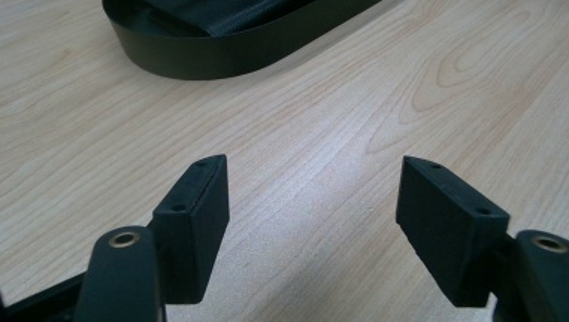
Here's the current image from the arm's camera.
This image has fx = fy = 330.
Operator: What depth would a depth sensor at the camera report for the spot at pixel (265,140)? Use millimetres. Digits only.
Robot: 180
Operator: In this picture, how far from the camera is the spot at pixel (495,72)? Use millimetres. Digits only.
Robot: 211
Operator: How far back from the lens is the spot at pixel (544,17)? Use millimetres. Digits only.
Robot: 250
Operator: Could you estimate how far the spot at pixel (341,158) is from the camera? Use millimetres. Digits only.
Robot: 171
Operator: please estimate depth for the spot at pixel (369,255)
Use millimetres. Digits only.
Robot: 138
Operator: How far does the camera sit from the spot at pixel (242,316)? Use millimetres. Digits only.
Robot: 125
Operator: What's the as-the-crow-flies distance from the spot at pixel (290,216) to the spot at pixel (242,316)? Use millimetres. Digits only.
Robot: 47
